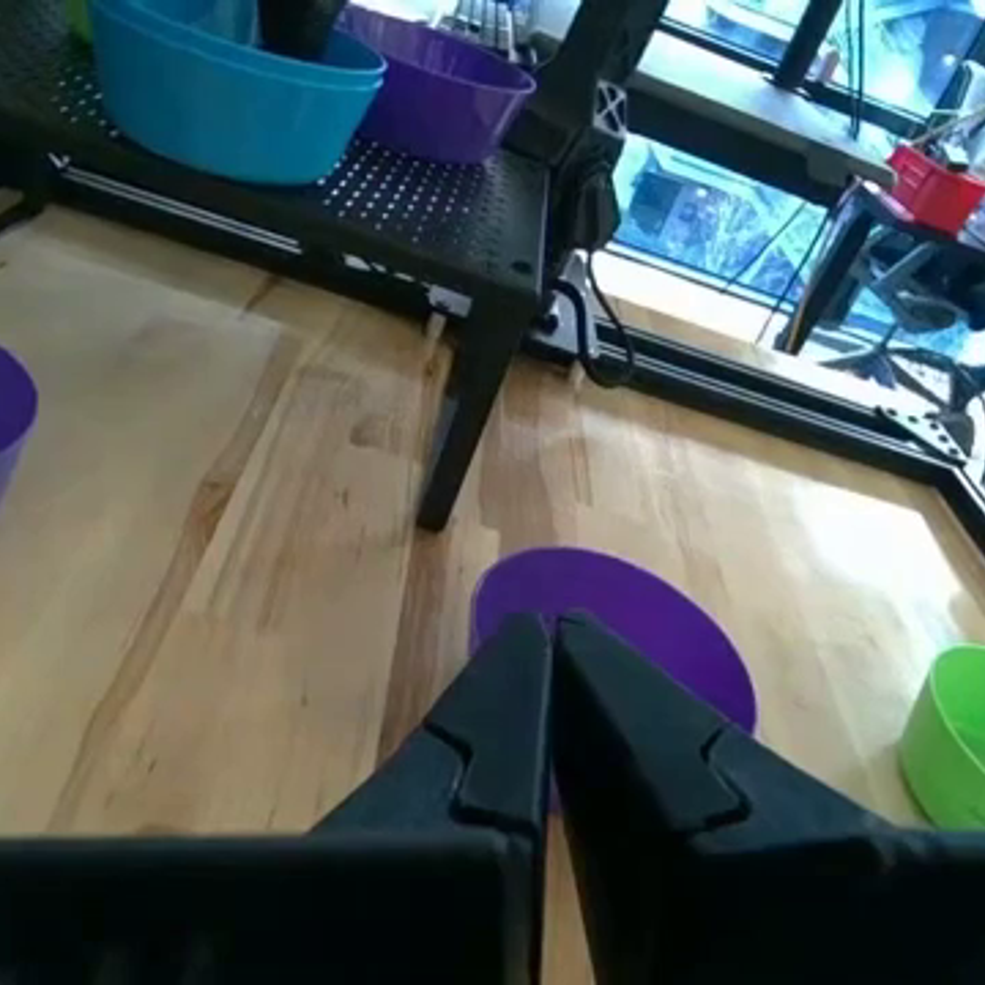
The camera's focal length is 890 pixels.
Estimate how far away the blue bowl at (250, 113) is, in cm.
33.2
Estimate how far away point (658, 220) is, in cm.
341.8
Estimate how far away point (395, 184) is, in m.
0.42
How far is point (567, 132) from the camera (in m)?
0.55
